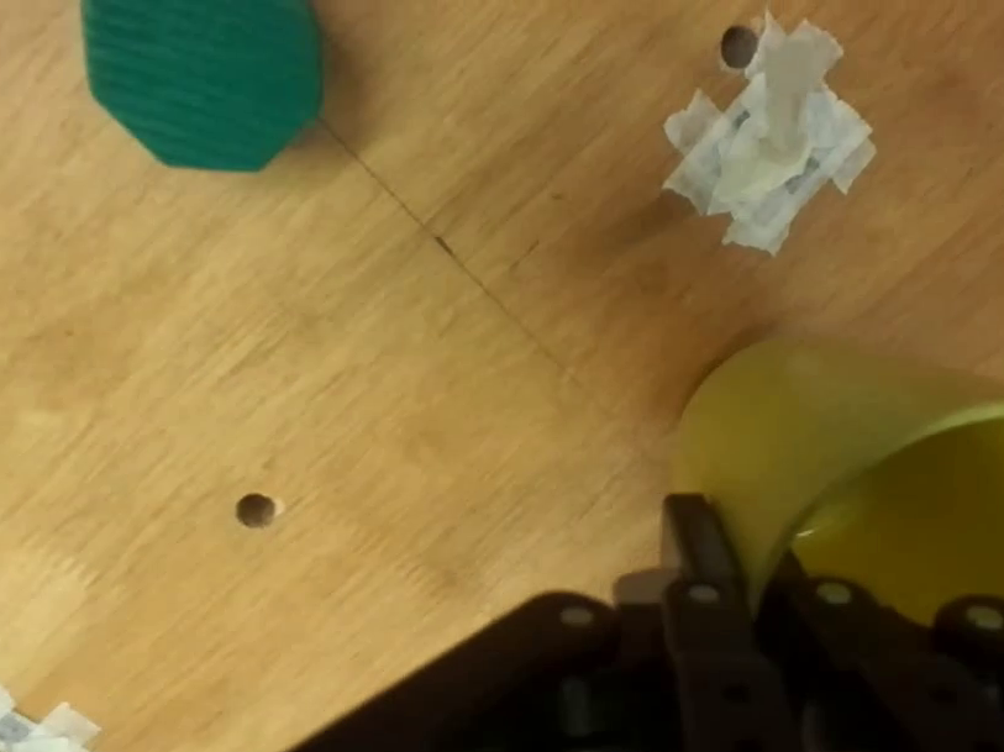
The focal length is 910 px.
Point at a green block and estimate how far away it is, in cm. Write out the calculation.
Location: (204, 66)
Opposite edges: (90, 85), (321, 85)
Span in pixels = 321 - 90 = 231 px
True span ≈ 3.7 cm
Distance from the camera = focal length * true span / span in pixels = 910 * 3.7 / 231 = 14.6 cm
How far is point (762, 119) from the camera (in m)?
0.213
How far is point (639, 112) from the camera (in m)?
0.207
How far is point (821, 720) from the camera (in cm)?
11.6
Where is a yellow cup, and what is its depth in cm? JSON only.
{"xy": [945, 489], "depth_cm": 20.8}
